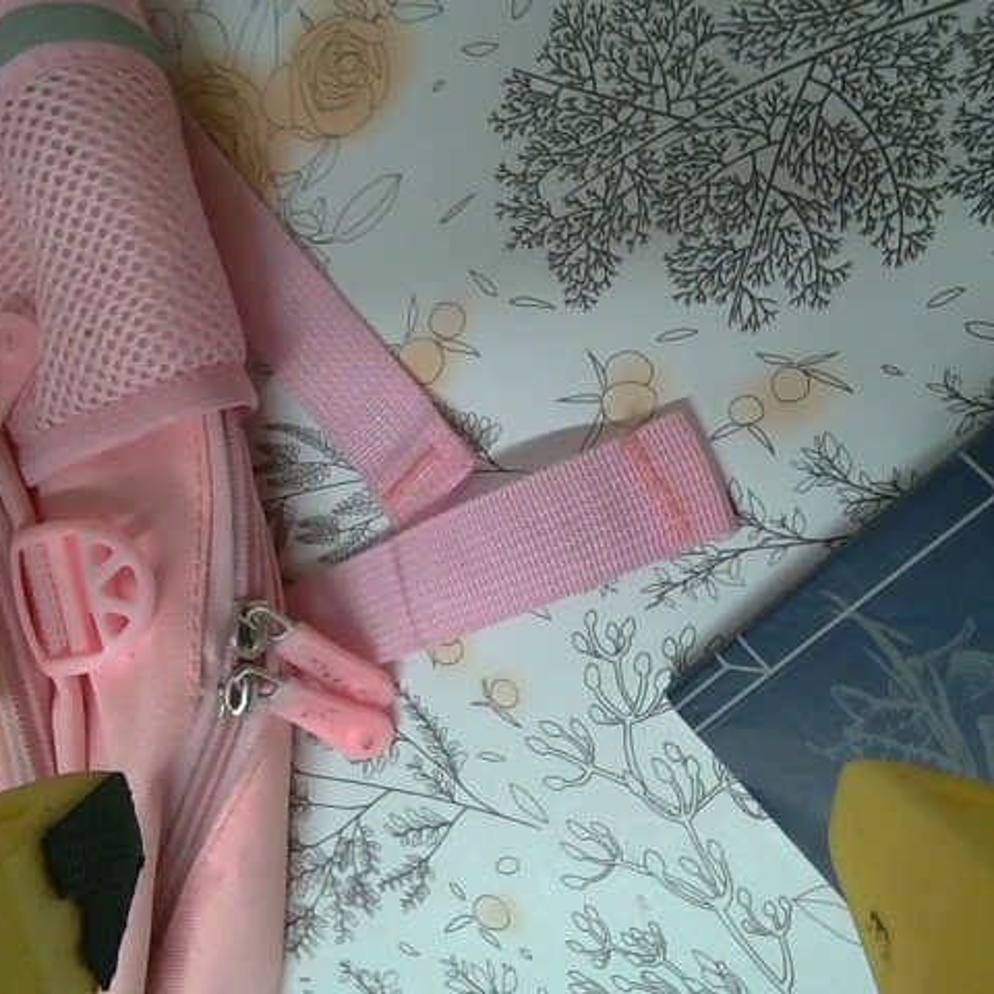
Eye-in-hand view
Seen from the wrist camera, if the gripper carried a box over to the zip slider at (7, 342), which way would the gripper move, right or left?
left
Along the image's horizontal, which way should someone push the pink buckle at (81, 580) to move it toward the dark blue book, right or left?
right
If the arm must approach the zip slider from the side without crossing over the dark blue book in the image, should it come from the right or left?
left
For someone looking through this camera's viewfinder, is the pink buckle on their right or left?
left
